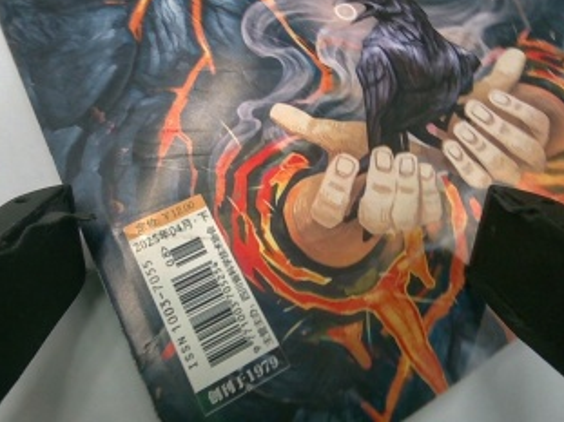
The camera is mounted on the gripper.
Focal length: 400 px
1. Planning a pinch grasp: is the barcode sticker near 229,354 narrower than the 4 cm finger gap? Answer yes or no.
Yes.
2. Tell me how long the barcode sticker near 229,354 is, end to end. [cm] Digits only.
4.4
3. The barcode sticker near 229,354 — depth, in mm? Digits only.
85
